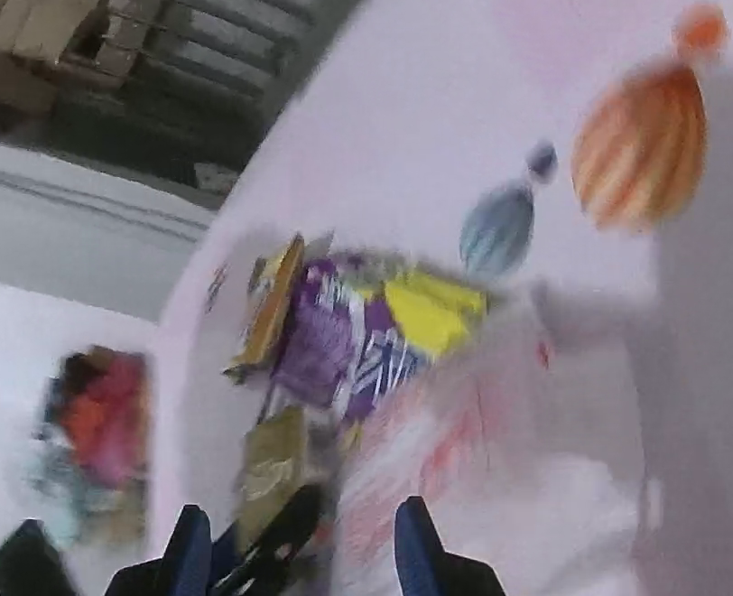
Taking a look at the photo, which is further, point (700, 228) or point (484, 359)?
point (484, 359)

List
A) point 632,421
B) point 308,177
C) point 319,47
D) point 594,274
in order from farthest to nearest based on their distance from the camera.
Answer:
point 319,47
point 308,177
point 594,274
point 632,421

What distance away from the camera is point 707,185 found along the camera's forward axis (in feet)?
0.46

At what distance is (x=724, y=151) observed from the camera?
13.7 cm

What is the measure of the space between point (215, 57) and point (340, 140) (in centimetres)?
202.7

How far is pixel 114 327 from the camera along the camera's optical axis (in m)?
1.19

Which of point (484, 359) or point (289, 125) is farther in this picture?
point (289, 125)

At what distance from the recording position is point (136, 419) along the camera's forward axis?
45.71 inches

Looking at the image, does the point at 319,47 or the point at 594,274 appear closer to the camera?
the point at 594,274

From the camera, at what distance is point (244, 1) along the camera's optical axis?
6.262 feet

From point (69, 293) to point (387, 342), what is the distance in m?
1.09

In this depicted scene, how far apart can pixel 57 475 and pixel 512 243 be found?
1.25 metres

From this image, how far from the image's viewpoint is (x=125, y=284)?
1.21m

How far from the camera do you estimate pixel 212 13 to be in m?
1.92

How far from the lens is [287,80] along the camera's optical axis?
6.833 feet

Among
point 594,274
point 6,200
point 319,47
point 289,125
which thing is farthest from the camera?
point 319,47

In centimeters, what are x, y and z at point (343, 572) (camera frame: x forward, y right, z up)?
(19.9, -0.7, -10.6)

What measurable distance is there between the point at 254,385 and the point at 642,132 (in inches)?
11.00

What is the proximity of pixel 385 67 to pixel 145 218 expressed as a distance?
1088 mm

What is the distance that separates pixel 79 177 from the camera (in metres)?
1.14

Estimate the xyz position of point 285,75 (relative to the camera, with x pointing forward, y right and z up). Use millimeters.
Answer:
(2128, -301, 910)

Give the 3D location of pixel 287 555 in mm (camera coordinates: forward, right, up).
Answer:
(210, -31, -105)

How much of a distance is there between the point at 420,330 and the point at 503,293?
0.04 metres
